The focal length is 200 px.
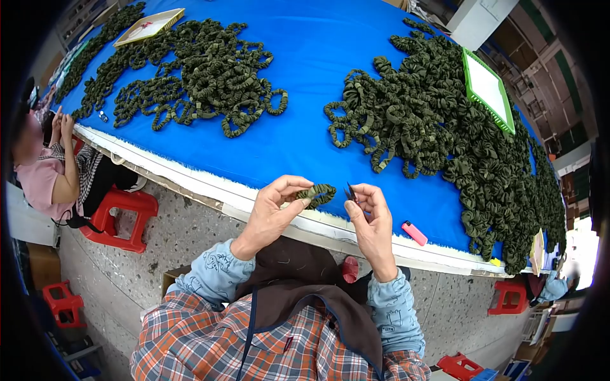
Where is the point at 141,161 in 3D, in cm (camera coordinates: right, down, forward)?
(-40.8, -6.2, 35.2)

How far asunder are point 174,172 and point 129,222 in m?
1.259

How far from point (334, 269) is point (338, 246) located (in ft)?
0.901

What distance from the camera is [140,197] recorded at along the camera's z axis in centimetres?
90.5

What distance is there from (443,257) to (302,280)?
1.266 feet

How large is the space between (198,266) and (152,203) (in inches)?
43.05

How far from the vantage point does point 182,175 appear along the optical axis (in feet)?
1.184

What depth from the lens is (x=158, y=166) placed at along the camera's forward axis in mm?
352

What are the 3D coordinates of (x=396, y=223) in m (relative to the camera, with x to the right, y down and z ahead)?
(0.200, 0.081, 0.396)

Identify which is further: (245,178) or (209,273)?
(245,178)

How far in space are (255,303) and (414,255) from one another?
351mm

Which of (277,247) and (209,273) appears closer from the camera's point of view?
(209,273)

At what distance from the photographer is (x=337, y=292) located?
282 mm

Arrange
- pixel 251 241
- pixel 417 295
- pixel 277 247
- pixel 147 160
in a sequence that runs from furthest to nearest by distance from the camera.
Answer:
pixel 417 295 > pixel 277 247 > pixel 147 160 > pixel 251 241

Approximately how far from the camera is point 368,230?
0.271m

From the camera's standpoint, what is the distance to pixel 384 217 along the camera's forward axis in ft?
0.888

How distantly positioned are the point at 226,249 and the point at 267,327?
13.8cm

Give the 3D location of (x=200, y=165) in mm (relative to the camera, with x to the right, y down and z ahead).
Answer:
(-227, -45, 374)

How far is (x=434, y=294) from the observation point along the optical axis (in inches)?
45.62

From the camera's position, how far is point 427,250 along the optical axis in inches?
15.32

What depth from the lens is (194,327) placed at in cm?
15.3

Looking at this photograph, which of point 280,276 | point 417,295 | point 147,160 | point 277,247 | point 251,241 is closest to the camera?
point 251,241

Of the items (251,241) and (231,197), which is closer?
(251,241)
